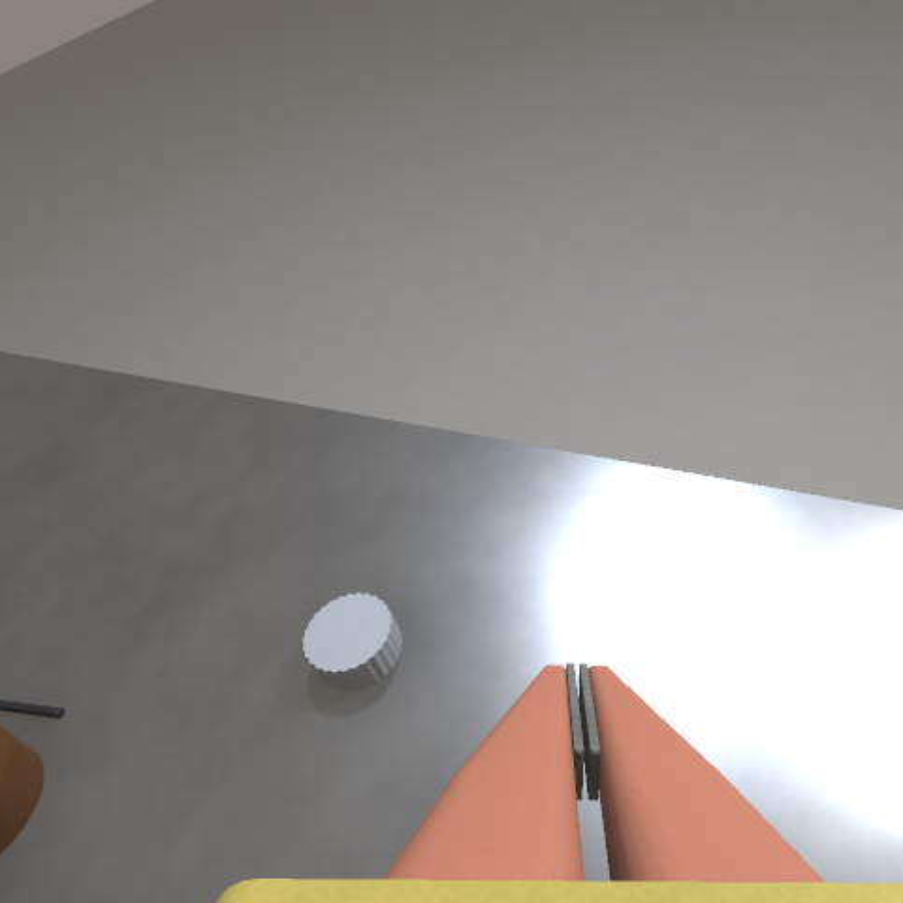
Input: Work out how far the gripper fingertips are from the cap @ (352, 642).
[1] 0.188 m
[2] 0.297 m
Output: [1]
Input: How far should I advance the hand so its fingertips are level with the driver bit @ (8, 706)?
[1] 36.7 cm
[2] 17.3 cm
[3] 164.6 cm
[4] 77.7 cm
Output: [2]
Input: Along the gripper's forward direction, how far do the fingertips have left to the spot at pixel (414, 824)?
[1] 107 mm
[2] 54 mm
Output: [1]
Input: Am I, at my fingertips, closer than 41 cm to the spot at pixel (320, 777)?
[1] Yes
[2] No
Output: [1]
